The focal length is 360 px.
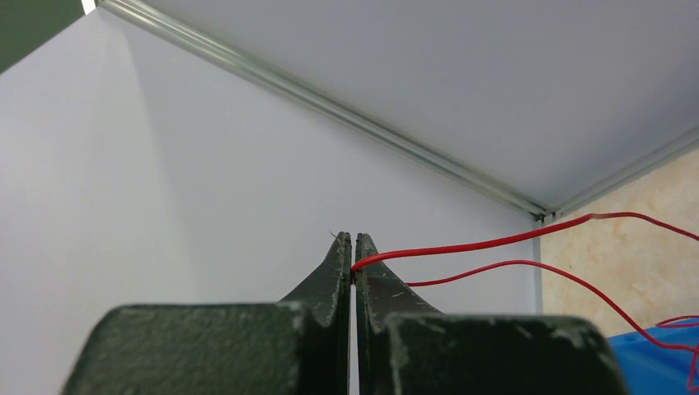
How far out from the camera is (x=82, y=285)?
0.433 m

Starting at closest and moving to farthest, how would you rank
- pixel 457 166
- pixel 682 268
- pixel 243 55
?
pixel 682 268 < pixel 243 55 < pixel 457 166

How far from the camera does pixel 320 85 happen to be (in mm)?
682

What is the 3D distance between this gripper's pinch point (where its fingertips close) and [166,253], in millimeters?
428

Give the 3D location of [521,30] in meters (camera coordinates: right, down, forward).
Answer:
(0.237, -0.238, 0.503)

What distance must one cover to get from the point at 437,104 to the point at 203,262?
466 mm

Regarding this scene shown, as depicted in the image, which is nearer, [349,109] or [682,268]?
[682,268]

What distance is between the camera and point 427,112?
660 millimetres

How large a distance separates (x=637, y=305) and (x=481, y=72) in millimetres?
401

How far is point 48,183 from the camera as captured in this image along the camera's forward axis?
472 mm

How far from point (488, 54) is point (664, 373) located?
1.495ft

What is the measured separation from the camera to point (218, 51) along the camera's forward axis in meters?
0.666

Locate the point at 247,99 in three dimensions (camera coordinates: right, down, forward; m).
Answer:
(-0.200, -0.183, 0.660)

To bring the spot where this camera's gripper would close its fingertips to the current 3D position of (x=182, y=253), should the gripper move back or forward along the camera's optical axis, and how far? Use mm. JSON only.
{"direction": "forward", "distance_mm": 344}

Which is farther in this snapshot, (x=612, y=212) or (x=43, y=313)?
(x=612, y=212)

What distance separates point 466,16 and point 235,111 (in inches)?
16.16

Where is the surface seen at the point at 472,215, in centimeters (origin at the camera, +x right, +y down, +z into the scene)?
(23.8, 3.6, 72.1)

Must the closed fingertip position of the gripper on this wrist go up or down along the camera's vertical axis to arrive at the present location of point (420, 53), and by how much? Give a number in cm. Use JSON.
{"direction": "up", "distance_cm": 25.2}

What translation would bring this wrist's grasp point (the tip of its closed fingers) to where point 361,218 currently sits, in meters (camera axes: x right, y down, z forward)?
(0.011, 0.017, 0.474)

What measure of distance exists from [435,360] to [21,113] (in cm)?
68.8

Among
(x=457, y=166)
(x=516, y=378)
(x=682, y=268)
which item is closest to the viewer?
(x=516, y=378)

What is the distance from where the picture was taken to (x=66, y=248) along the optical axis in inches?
17.51

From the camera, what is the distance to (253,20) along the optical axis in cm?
61.1

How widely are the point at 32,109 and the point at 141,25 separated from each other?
0.245 m

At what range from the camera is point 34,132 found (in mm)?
497

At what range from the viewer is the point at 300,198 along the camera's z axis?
60.1 cm

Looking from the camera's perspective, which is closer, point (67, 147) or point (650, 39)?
point (650, 39)
